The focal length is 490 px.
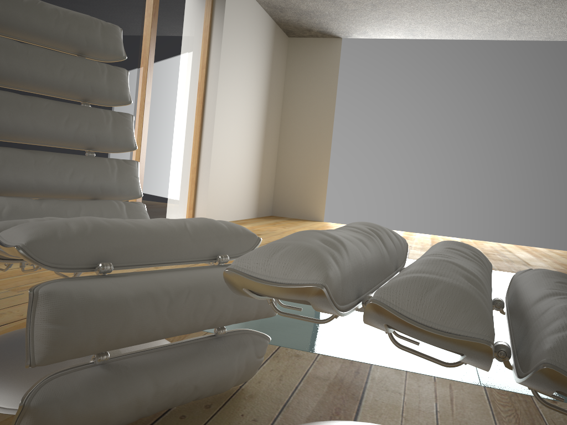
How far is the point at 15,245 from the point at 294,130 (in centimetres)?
600

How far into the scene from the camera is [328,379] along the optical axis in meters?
1.27

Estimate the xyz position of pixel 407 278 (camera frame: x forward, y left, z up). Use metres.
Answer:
(0.51, -0.13, -0.08)

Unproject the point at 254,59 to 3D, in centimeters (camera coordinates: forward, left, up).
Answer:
(557, 32, 157)

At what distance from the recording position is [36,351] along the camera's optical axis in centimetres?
75

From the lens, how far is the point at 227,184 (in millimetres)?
5179

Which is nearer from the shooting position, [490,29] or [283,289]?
[283,289]

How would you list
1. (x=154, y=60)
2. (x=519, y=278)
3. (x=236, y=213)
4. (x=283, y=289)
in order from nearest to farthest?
(x=283, y=289), (x=519, y=278), (x=154, y=60), (x=236, y=213)

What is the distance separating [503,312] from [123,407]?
0.68 m

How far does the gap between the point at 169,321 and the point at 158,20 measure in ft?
11.5

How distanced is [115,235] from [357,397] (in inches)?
27.2

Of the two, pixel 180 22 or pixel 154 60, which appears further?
pixel 180 22

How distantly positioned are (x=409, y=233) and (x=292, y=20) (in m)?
2.97

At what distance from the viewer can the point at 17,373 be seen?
103cm

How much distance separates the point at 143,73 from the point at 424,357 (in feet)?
11.9

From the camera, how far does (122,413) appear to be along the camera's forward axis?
867 mm

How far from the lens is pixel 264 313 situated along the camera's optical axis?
3.60ft

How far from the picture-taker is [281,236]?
439cm

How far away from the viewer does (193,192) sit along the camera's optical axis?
187 inches

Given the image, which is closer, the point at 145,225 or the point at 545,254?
the point at 145,225

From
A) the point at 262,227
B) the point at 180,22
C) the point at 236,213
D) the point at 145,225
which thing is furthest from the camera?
the point at 236,213

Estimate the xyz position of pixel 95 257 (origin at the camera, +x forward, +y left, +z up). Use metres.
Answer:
(0.88, 0.34, -0.11)

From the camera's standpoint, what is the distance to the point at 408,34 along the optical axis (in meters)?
6.08
